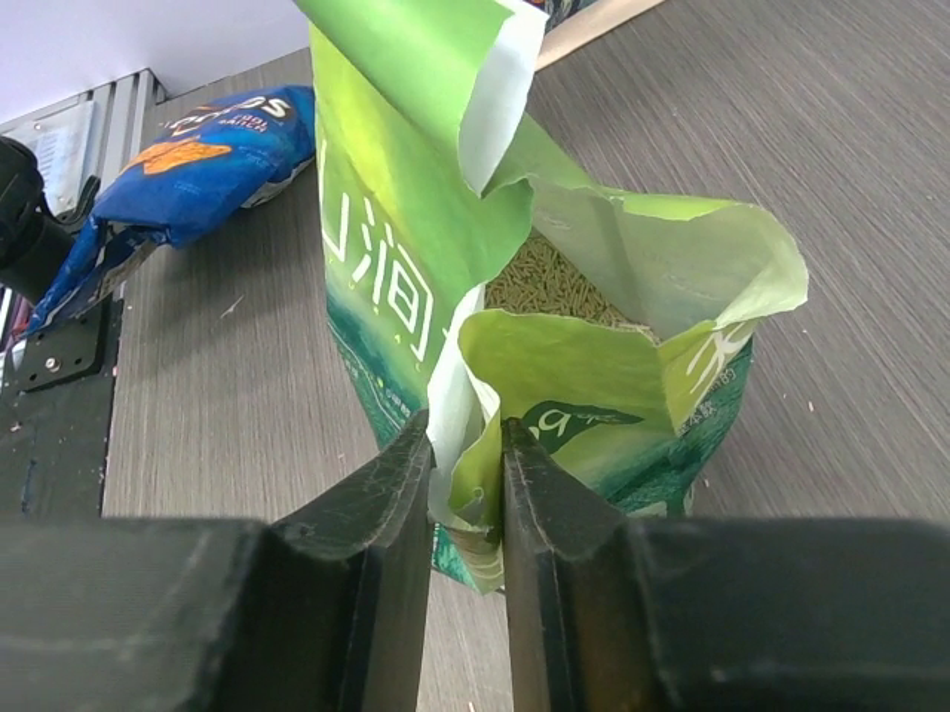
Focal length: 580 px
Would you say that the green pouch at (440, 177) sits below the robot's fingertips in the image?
No.
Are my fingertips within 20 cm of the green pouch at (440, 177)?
Yes.
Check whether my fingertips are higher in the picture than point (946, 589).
Yes.
